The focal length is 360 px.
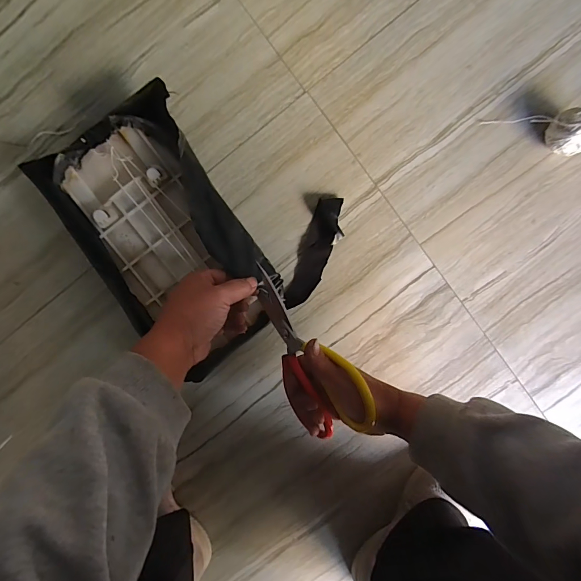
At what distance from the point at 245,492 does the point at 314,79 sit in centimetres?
54.8

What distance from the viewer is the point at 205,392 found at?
1.563 feet

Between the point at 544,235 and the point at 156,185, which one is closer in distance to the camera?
the point at 156,185

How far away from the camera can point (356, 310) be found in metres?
0.469

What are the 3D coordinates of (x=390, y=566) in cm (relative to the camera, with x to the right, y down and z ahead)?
(12.0, 33.2, 43.2)

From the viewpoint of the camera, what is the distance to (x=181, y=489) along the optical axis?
49.1cm

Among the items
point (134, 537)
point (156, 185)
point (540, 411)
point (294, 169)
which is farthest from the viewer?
point (540, 411)

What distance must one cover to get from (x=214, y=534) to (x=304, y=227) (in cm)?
44.3

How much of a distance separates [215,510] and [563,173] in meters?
0.645

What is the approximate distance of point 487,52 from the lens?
1.411ft

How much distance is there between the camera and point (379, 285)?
465 millimetres

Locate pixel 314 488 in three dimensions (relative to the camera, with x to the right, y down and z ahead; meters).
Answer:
(0.033, 0.277, 0.502)

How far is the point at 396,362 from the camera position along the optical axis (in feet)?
1.566

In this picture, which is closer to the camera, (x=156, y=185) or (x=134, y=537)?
(x=134, y=537)

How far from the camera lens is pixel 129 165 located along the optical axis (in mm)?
398

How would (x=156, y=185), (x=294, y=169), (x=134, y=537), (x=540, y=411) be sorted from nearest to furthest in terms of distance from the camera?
(x=134, y=537), (x=156, y=185), (x=294, y=169), (x=540, y=411)

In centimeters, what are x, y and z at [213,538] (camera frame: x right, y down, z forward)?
(-10.9, 34.7, 50.4)

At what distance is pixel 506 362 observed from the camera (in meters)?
0.483

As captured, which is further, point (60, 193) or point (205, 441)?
point (205, 441)

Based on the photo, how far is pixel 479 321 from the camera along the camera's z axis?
47.5cm

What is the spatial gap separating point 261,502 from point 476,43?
2.141 feet

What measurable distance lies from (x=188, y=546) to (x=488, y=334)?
1.510ft

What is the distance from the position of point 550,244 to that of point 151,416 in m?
0.506
